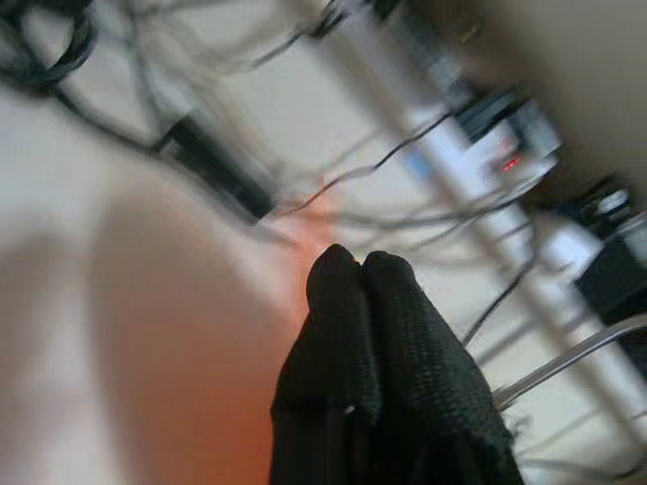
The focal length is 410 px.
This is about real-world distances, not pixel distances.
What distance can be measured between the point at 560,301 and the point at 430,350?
0.566 metres

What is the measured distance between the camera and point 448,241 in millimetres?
530

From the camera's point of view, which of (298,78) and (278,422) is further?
(298,78)

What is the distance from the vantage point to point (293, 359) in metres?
0.064

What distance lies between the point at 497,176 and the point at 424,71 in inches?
6.07

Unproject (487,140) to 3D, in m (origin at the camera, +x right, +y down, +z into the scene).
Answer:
(0.193, -0.123, 0.485)

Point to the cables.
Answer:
(389, 155)

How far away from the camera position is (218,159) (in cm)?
41.1

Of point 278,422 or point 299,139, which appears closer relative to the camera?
point 278,422

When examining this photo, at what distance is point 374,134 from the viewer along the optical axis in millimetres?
482

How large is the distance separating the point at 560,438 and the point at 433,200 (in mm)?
464

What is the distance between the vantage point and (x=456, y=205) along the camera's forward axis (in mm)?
512

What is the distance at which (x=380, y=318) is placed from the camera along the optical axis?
0.068 meters

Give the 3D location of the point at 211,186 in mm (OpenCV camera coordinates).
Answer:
(-110, -56, 395)

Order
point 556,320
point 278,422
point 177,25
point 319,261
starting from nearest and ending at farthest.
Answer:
1. point 278,422
2. point 319,261
3. point 177,25
4. point 556,320

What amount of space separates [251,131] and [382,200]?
0.177 meters

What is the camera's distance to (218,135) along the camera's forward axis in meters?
0.424

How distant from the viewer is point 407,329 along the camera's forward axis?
64 mm
